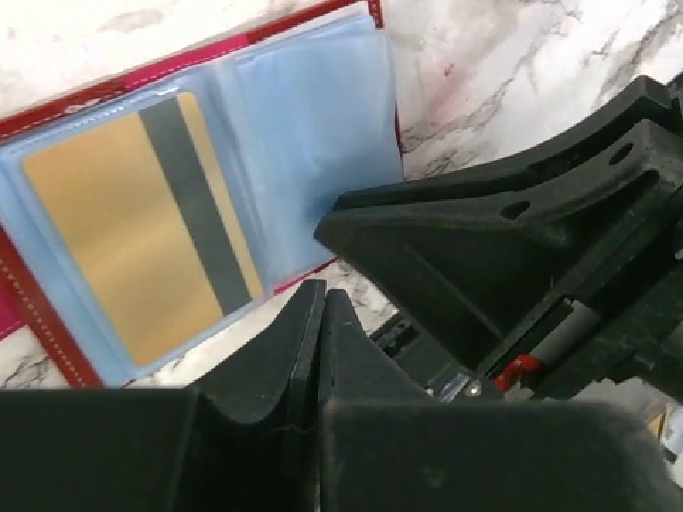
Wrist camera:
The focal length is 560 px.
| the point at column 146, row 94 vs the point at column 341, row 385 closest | point at column 341, row 385 |
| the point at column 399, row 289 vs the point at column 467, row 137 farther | point at column 467, row 137 |
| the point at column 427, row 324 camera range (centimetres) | 20.6 |
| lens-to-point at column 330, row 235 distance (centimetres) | 20.9 |
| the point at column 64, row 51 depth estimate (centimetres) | 15.6 |
